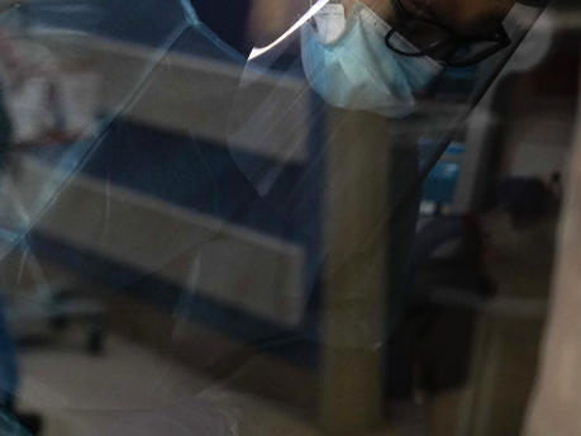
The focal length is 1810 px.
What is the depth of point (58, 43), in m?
1.904
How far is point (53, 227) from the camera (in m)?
1.782
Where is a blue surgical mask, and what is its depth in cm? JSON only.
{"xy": [362, 64], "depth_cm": 174.8}
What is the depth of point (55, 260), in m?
1.796
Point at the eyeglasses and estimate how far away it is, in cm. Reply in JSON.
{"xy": [436, 34], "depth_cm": 175.4}
